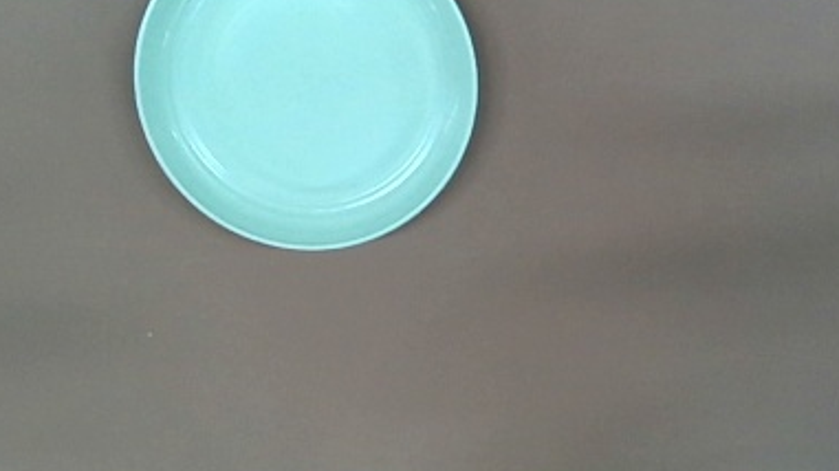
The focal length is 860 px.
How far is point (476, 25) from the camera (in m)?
0.516
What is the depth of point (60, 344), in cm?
56.6
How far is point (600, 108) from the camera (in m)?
0.535
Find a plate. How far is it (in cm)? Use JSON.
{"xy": [304, 53], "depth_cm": 51.0}
